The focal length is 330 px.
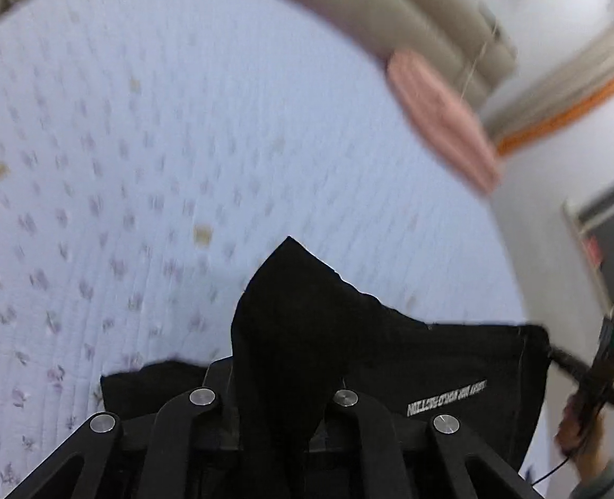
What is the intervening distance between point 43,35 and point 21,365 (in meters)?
0.440

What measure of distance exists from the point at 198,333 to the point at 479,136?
134.3cm

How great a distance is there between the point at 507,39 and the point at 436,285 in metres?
1.655

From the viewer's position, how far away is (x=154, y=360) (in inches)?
9.13

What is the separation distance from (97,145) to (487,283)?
0.982 metres

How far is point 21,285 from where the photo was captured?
18.1 centimetres

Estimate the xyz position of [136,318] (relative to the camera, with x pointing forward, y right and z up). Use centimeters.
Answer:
(24.0, -14.0, -5.8)

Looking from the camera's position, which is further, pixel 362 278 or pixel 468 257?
pixel 468 257

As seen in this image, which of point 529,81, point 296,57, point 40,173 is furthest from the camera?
point 529,81

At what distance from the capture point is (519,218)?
179.9 centimetres

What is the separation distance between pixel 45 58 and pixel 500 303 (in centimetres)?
121.5

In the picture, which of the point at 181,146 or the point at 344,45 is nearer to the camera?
the point at 181,146

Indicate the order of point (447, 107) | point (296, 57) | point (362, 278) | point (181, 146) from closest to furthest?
point (181, 146) < point (362, 278) < point (296, 57) < point (447, 107)

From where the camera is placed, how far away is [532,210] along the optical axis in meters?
1.736

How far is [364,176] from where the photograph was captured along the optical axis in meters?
0.620

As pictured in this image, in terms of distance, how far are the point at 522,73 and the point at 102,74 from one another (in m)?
2.303

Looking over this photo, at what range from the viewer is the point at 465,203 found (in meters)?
1.087

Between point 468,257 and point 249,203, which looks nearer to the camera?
point 249,203

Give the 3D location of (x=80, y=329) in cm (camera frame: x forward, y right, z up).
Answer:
(20.3, -17.3, -6.3)

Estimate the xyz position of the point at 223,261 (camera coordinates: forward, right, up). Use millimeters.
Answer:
(325, -84, -13)

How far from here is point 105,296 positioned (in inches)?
9.05

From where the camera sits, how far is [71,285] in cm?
21.3

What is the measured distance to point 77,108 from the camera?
277 millimetres
